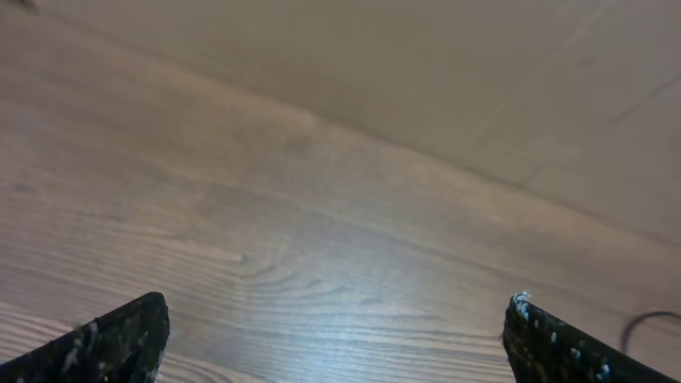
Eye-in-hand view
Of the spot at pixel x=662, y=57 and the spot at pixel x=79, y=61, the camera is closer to the spot at pixel x=662, y=57.
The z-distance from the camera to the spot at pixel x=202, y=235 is 426 mm.
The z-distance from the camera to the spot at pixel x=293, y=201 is 477 mm.
